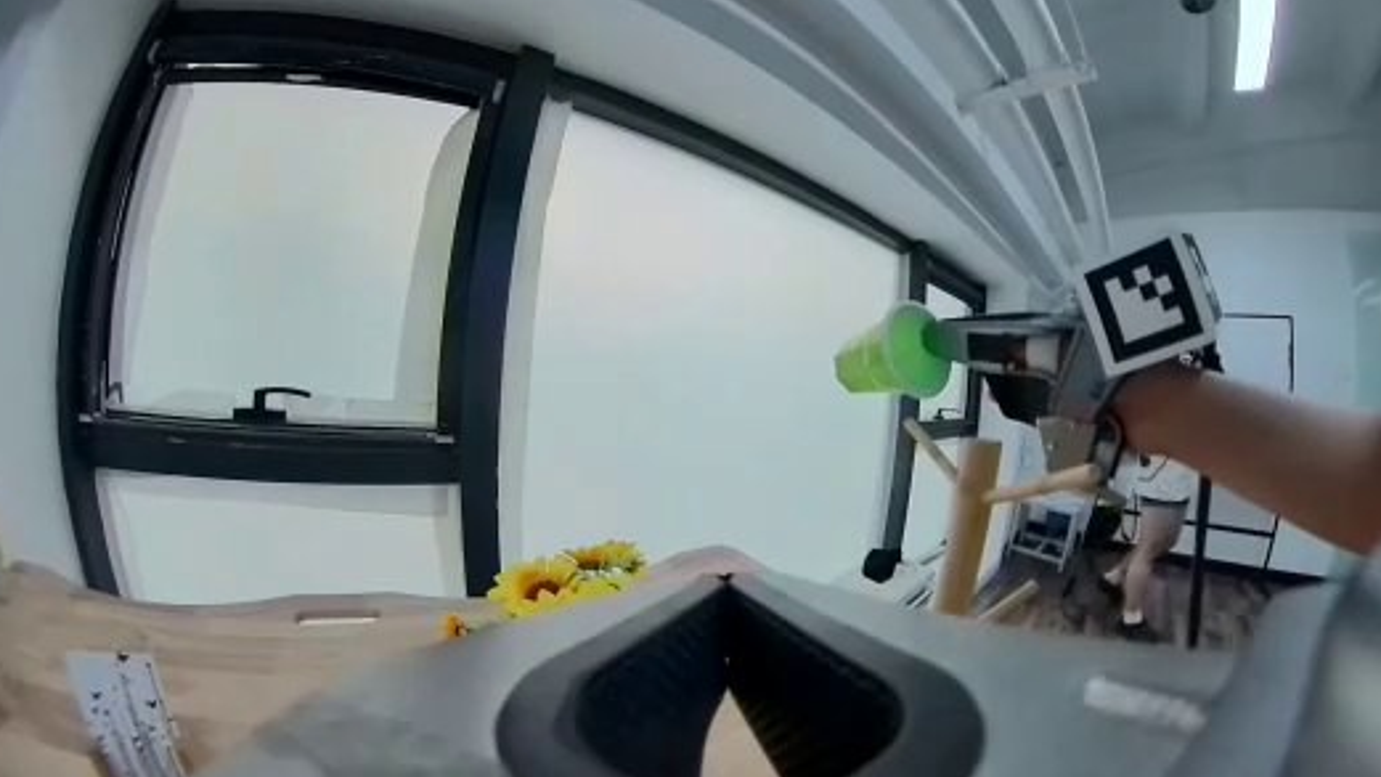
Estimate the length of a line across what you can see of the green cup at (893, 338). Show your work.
Actual span ~ 6.5 cm
Edges: (893, 306), (893, 393)
Apparent span = 393 - 306 = 87 px
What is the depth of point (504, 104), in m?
0.691
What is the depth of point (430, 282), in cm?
71.9
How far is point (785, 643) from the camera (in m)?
0.081
